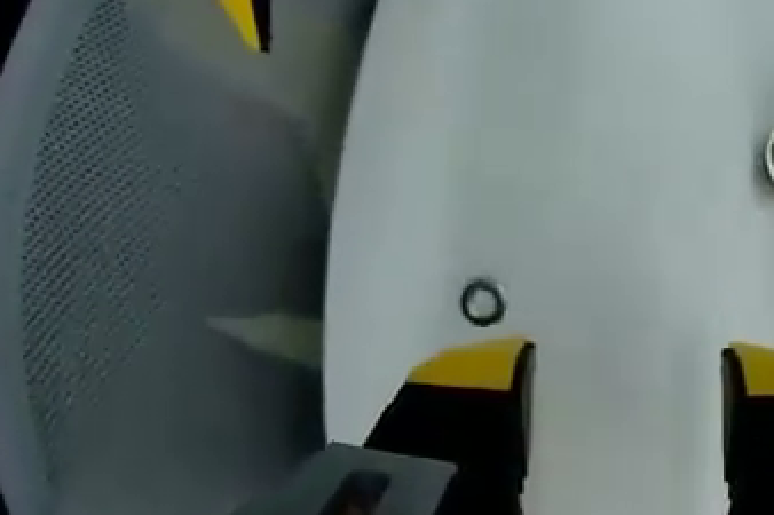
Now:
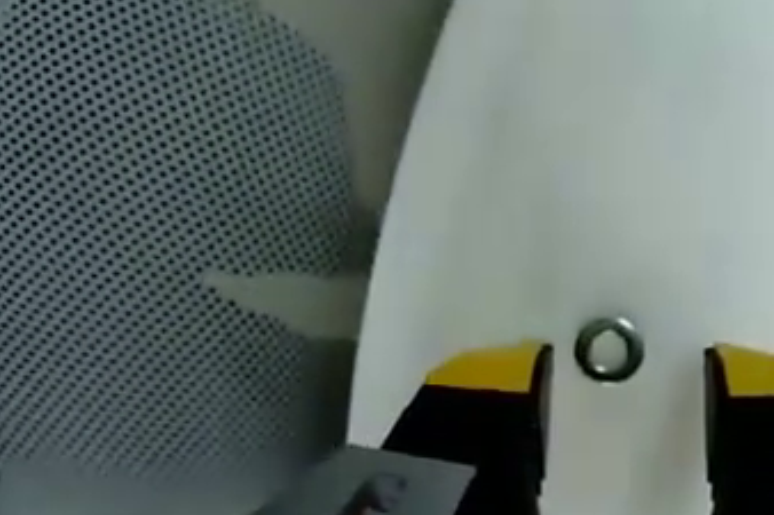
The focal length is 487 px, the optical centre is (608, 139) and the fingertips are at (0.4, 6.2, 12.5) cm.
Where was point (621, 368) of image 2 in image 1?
[489, 317]
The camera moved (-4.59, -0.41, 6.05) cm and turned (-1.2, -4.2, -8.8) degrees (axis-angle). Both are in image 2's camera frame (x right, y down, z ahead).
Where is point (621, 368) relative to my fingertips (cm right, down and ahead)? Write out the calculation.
Same point in image 1: (489, 317)
Lens distortion: too large to triangulate
Estimated depth ~ 12.4 cm
Right of the camera ~ 0.3 cm
Down from the camera ~ 6.3 cm
From the fingertips = (right, down, depth) - fingertips = (0.3, 6.3, 12.4) - (0.4, 6.2, 12.5) = (-0.1, 0.1, -0.1) cm
Between the fingers? yes
